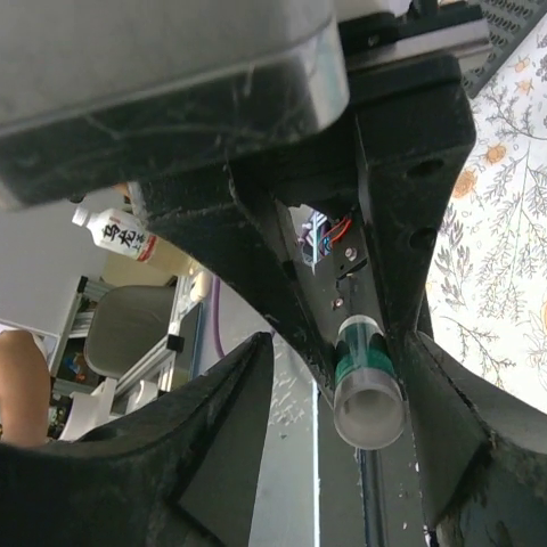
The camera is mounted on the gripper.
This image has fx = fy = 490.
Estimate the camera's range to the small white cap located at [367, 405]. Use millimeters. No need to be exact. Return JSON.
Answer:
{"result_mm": 134}
